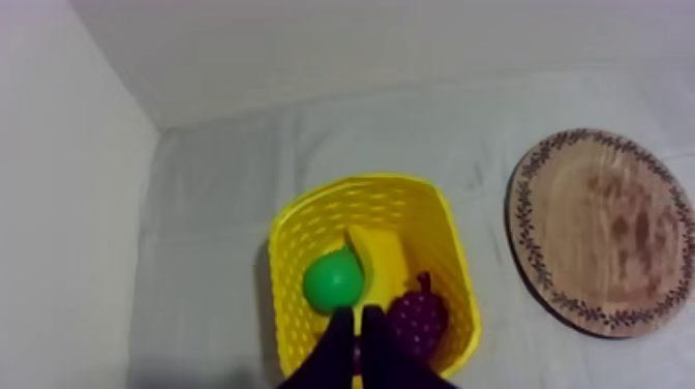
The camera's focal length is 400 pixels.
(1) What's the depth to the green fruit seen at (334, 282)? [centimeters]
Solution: Approx. 42.9 centimeters.
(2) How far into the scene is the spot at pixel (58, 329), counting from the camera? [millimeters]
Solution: Approx. 344 millimeters.
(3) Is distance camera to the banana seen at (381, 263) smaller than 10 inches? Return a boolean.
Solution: False
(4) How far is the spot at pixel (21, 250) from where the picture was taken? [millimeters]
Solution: Approx. 310 millimeters.
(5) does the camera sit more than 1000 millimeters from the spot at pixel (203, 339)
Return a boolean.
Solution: False
